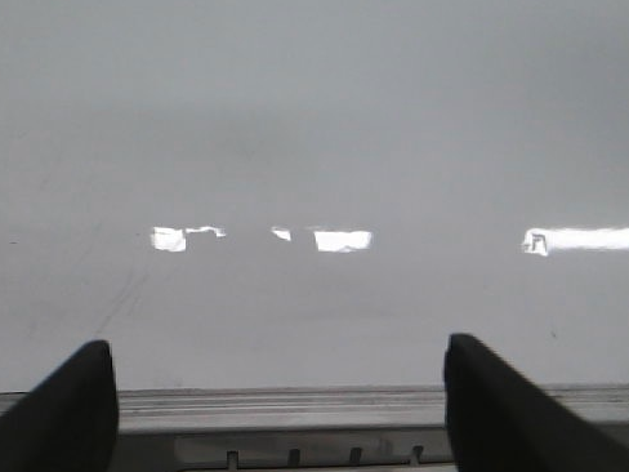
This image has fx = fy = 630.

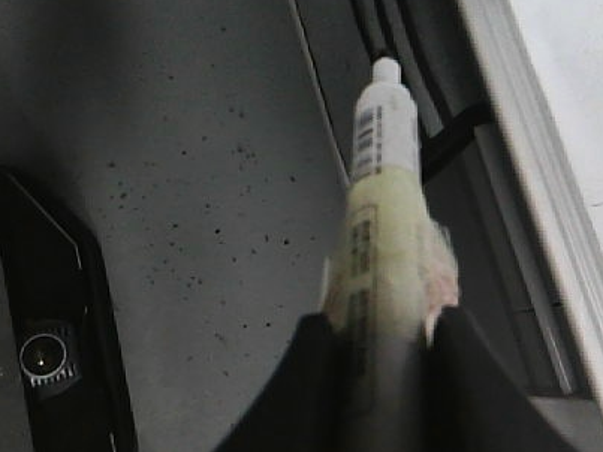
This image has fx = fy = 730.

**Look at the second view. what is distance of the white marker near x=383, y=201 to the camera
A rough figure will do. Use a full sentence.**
The white marker near x=383, y=201 is at a depth of 133 millimetres.

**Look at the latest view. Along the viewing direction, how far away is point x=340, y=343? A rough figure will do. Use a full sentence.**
The range from the camera to point x=340, y=343 is 110 millimetres.

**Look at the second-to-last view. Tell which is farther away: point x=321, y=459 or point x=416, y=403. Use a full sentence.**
Seen from the camera, of point x=321, y=459 and point x=416, y=403 the further one is point x=321, y=459.

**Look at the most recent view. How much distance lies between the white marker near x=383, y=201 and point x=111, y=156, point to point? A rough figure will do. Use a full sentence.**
Point x=111, y=156 lies at a distance from the white marker near x=383, y=201 of about 1001 millimetres.

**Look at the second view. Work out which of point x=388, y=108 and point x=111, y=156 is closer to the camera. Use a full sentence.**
Of point x=111, y=156 and point x=388, y=108, the one nearer the lens is point x=388, y=108.

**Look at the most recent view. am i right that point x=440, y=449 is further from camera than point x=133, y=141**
No

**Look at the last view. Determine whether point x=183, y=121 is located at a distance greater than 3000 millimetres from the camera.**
No

